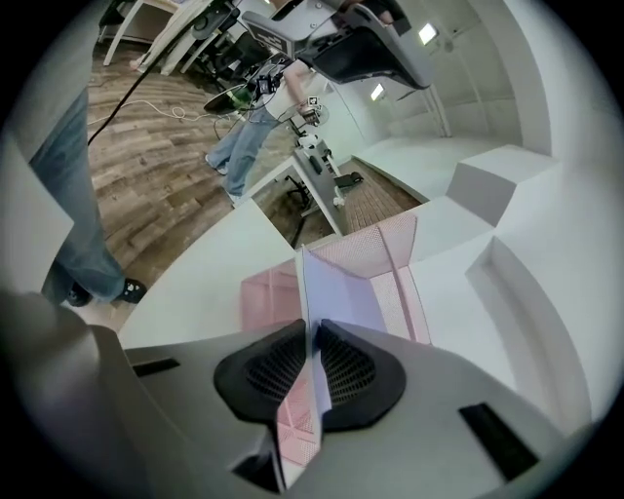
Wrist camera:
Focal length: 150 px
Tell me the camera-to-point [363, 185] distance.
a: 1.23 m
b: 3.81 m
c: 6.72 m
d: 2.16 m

d: 2.16 m

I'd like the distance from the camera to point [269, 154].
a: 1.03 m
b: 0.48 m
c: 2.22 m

c: 2.22 m

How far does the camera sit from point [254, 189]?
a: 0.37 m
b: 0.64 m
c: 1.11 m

c: 1.11 m

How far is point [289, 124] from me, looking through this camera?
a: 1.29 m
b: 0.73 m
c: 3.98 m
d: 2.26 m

c: 3.98 m

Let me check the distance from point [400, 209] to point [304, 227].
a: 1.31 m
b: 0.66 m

a: 1.31 m

